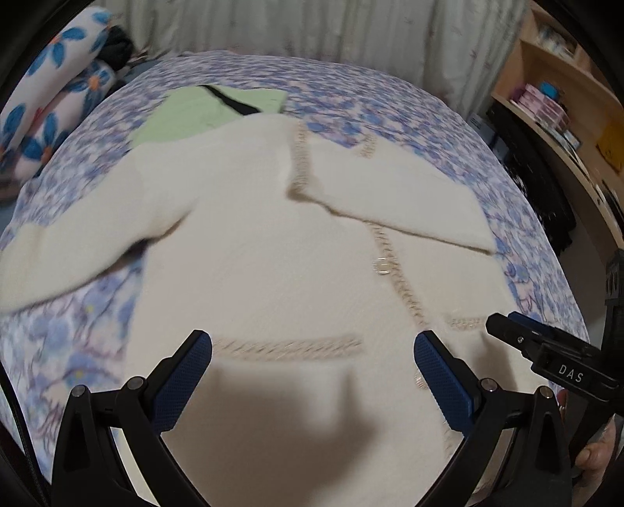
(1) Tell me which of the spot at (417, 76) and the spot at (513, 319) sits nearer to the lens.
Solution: spot at (513, 319)
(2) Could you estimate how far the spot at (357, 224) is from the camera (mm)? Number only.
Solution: 310
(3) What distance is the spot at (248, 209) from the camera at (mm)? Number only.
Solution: 280
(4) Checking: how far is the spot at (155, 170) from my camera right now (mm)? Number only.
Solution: 259
